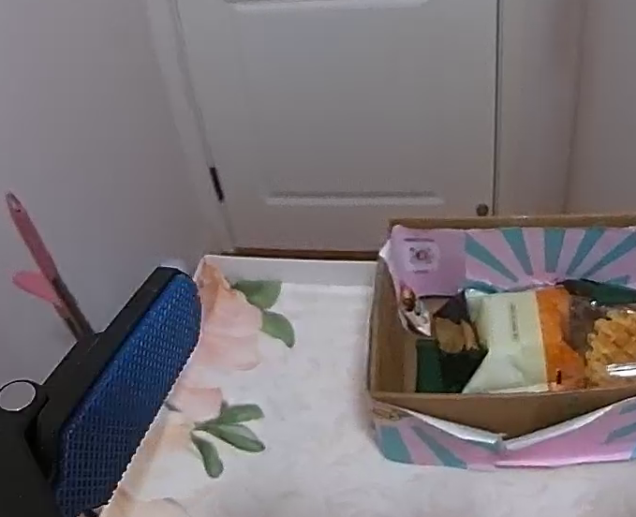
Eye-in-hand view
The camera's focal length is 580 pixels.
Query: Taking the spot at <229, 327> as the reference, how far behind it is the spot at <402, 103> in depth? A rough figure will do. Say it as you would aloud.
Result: seventy-five centimetres
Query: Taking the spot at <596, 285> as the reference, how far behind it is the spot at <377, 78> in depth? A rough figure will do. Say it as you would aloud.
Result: eighty-six centimetres
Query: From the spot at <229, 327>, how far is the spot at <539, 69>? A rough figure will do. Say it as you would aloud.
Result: ninety-eight centimetres
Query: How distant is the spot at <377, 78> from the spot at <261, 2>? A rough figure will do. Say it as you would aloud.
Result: thirty-two centimetres
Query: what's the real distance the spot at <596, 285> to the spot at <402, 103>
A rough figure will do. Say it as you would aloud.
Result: ninety-seven centimetres
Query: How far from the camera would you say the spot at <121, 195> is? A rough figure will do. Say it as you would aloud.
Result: one hundred twenty-three centimetres
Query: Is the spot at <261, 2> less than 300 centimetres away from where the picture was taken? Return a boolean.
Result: true
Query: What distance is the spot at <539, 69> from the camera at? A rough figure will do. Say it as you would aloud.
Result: one hundred seventeen centimetres
